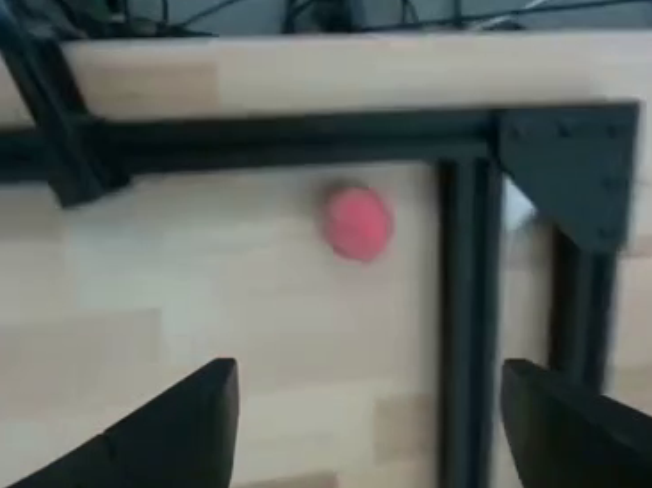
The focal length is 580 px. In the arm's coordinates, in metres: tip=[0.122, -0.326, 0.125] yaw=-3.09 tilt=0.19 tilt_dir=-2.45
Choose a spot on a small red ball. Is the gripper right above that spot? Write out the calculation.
Small red ball: at (358, 219)
Spot straight below the gripper: (302, 252)
Error right in the picture ~ 0.019 m
Error up in the picture ~ 0.016 m
Picture right, in the arm's axes = (cos(yaw), sin(yaw)) = (cos(-3.09), sin(-3.09)) = (-0.999, -0.052)
Picture up, in the arm's axes = (-sin(yaw), cos(yaw)) = (0.052, -0.999)
Move = error right * picture right + error up * picture up = 0.019 * (-0.999, -0.052) + 0.016 * (0.052, -0.999) = (-0.018, -0.017) m
Goal = tip + move = (0.122, -0.326) + (-0.018, -0.017) = (0.104, -0.343) m
Length of the move = sqrt((-0.018)**2 + (-0.017)**2) = 0.025 m
Lined up (within 0.02 m)? 0.025 >= 0.02, so no
